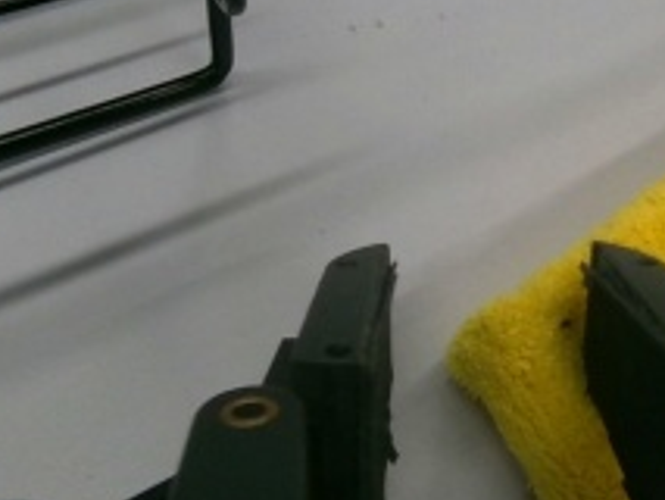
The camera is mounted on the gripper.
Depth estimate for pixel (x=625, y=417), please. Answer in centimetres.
7.9
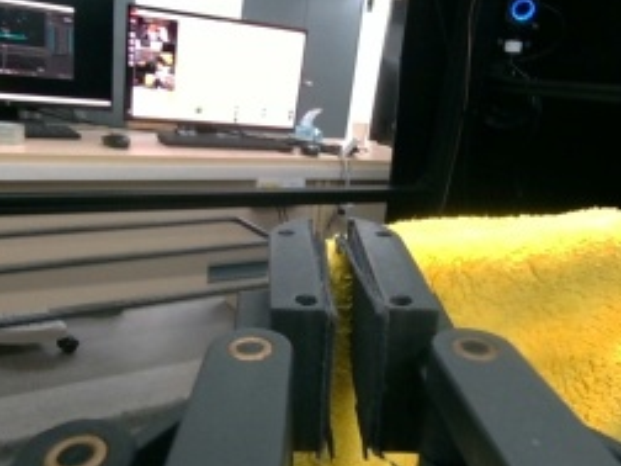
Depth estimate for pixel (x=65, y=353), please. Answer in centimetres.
173.0
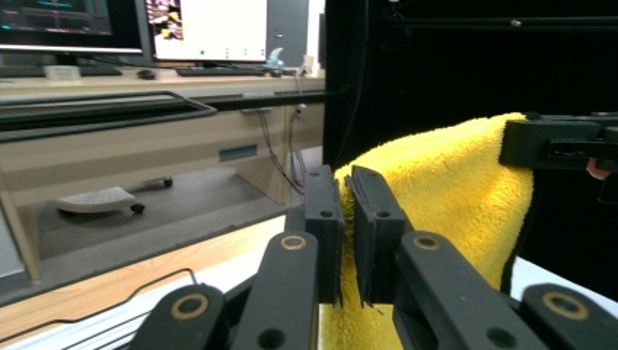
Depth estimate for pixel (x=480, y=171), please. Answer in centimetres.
16.2
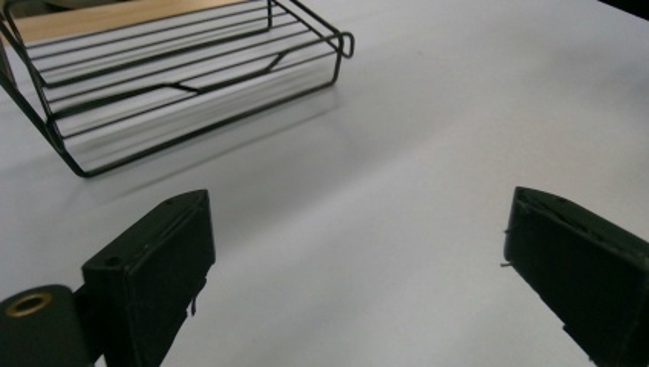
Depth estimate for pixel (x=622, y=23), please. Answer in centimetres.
42.8
